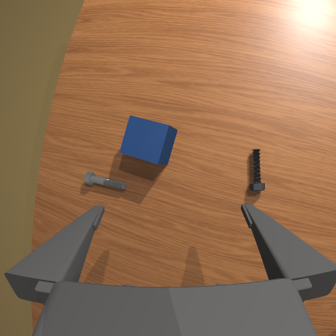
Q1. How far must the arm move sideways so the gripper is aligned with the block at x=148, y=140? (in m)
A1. Approximately 0.026 m left.

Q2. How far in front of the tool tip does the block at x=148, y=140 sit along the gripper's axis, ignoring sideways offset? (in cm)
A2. The block at x=148, y=140 is 12.2 cm ahead.

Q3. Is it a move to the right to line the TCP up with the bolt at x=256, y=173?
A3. Yes

